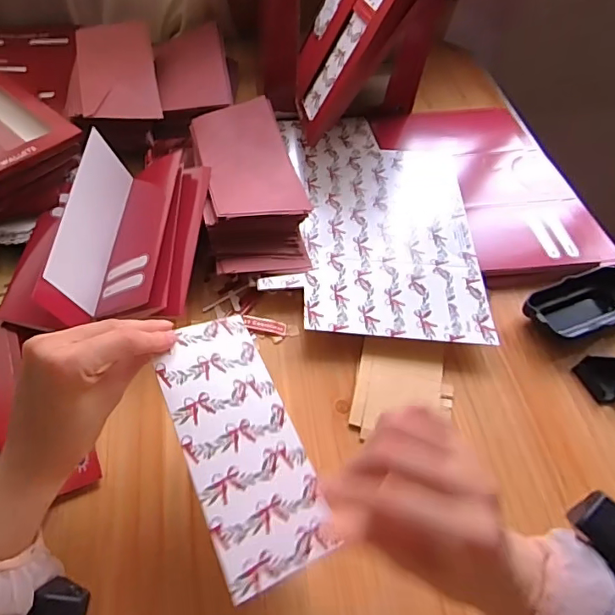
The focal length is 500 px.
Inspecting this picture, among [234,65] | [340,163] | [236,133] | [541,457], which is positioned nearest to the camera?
[541,457]

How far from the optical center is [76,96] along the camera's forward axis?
20.88 inches

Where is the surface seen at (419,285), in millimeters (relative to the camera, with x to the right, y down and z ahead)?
(103, -27, 523)

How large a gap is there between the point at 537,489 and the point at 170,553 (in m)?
0.29

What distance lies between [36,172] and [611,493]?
0.59 metres

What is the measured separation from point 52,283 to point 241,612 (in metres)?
0.29

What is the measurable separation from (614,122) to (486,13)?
0.71m

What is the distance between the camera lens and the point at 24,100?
0.52 m

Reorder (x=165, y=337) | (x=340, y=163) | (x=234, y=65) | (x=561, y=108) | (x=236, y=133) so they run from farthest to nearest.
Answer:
(x=561, y=108) → (x=234, y=65) → (x=340, y=163) → (x=236, y=133) → (x=165, y=337)

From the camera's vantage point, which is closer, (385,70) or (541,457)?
(541,457)

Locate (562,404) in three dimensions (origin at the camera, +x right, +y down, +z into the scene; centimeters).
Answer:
(21.2, 7.8, 49.6)

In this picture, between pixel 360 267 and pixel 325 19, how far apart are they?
32.5cm

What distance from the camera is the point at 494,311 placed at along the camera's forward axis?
54.9cm

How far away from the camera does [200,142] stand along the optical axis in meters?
0.54

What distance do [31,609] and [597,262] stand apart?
57.2 cm

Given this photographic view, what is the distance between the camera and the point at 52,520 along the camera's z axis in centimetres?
37.6

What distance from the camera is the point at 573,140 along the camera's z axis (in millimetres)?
1402

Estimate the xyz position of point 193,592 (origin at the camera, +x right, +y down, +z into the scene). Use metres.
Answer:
(-0.086, 0.200, 0.371)

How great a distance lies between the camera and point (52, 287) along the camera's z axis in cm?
40.7

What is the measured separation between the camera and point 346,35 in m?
0.54

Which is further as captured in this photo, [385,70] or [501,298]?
[385,70]

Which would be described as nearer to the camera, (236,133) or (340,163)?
(236,133)

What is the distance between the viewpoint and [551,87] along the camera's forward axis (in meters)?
1.37
